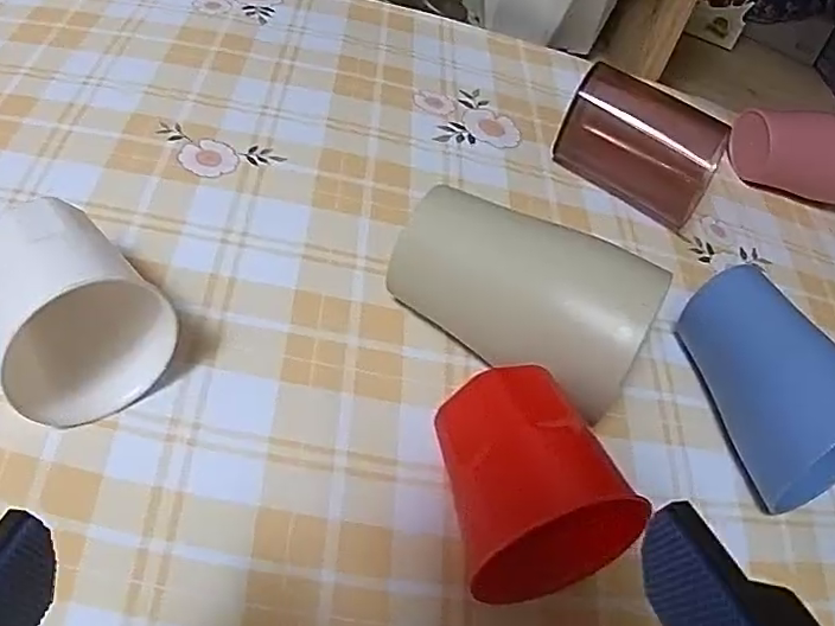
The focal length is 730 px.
Would you mind estimating how wide the red cup located at (542, 506) is, in centimetres?
=> ~5.3 centimetres
Distance of the pink cup located at (820, 158) from the lens, in centimetres?
=> ~43.5 centimetres
Camera distance of the blue cup located at (800, 415), in centimetres?
=> ~25.3 centimetres
From the blue cup located at (800, 415), how far is the pink cup located at (820, 158), in centimetres?
=> ~28.1 centimetres
